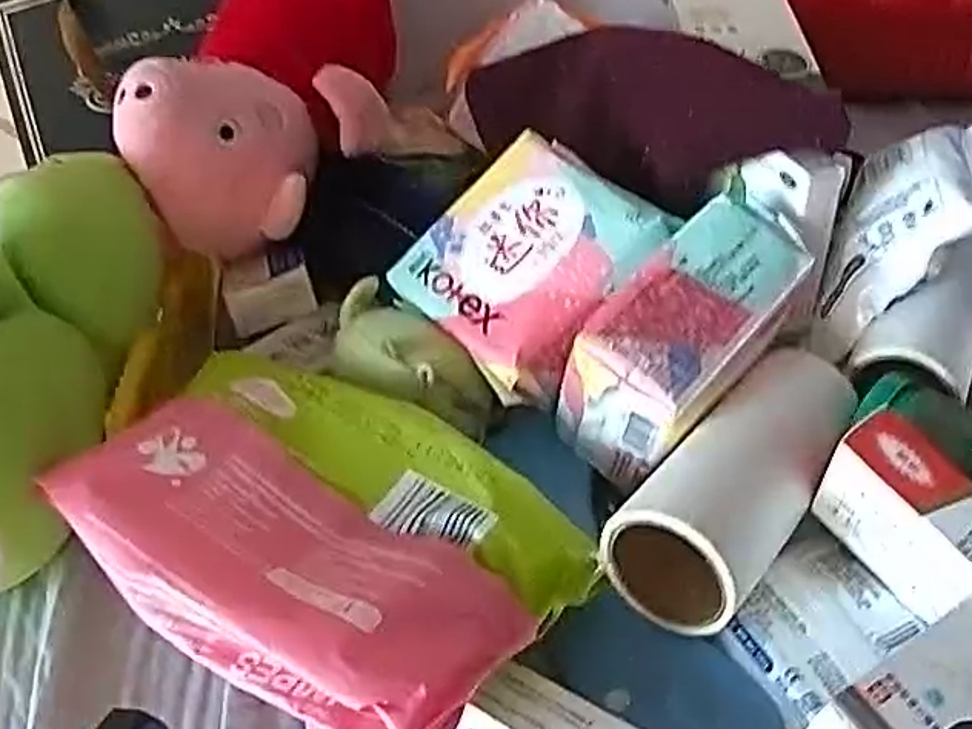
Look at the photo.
**To drag the pink pig plush toward the centre of the photo, which way should it be pulled, left or right?**
Right.

**If someone pokes the left side of the white paper roll from the camera's perspective, does it slide closer or farther with respect to the pink pig plush?**
Farther.

**If y increases upward from the bottom of the image, is the y of the white paper roll minus the y of the pink pig plush positive or negative?**
Negative.

**If a depth cutoff kept only the closer of the pink pig plush and the pink packet at (302, 571), would the pink pig plush be cut out?**
Yes.

**Which thirds line could the white paper roll reach without crossing the centre of the frame: right or left?**
Right.

